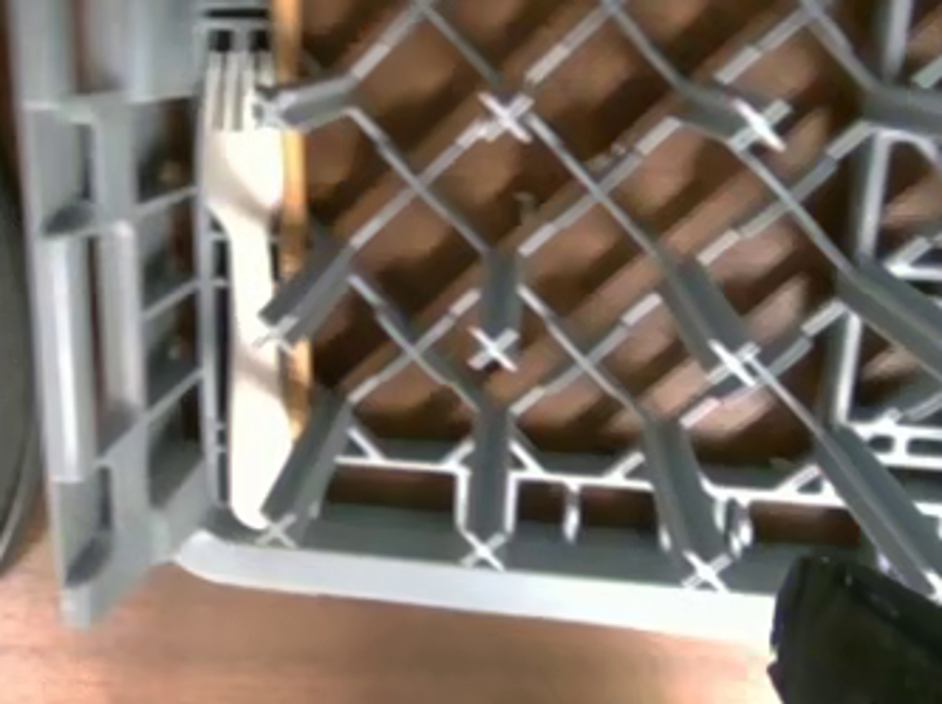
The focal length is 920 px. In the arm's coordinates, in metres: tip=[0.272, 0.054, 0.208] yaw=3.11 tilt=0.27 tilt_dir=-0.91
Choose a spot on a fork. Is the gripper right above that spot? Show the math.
Fork: pixel (239, 145)
Going straight down, the gripper lands at: (471, 228)
Offset right in the image ~ -0.071 m
Offset up in the image ~ 0.026 m
Image right, in the arm's axes = (cos(yaw), sin(yaw)) = (cos(3.11), sin(3.11)) = (-1.000, 0.032)
Image up, in the arm's axes = (-sin(yaw), cos(yaw)) = (-0.032, -1.000)
Move = offset right * image right + offset up * image up = -0.071 * (-1.000, 0.032) + 0.026 * (-0.032, -1.000) = (0.070, -0.028) m
Goal = tip + move = (0.272, 0.054) + (0.070, -0.028) = (0.342, 0.026) m
Distance to move = sqrt(0.070**2 + (-0.028)**2) = 0.075 m
Lined up (within 0.02 m)? 0.075 >= 0.02, so no
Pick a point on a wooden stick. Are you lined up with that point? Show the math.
Wooden stick: pixel (278, 21)
Going straight down, the gripper lands at: (471, 228)
Offset right in the image ~ -0.058 m
Offset up in the image ~ 0.063 m
Image right, in the arm's axes = (cos(yaw), sin(yaw)) = (cos(3.11), sin(3.11)) = (-1.000, 0.032)
Image up, in the arm's axes = (-sin(yaw), cos(yaw)) = (-0.032, -1.000)
Move = offset right * image right + offset up * image up = -0.058 * (-1.000, 0.032) + 0.063 * (-0.032, -1.000) = (0.056, -0.065) m
Goal = tip + move = (0.272, 0.054) + (0.056, -0.065) = (0.328, -0.011) m
Distance to move = sqrt(0.056**2 + (-0.065)**2) = 0.086 m
Lined up (within 0.02 m)? 0.086 >= 0.02, so no
